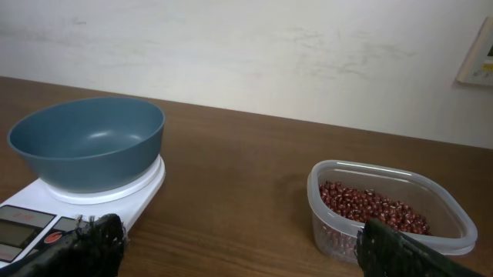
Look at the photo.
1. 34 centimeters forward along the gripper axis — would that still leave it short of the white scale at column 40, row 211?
No
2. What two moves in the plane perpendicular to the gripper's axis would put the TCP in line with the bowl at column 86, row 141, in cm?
To center the bowl at column 86, row 141 on the tool axis, the gripper moves 23.5 centimeters left and 8.7 centimeters down.
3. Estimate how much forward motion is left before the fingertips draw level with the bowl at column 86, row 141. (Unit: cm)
The axial distance from the jaws to the bowl at column 86, row 141 is 25.9 centimeters.
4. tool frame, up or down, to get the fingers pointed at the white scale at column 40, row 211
To aim directly at the white scale at column 40, row 211, the end effector must shift, in its own frame, down.
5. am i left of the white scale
No
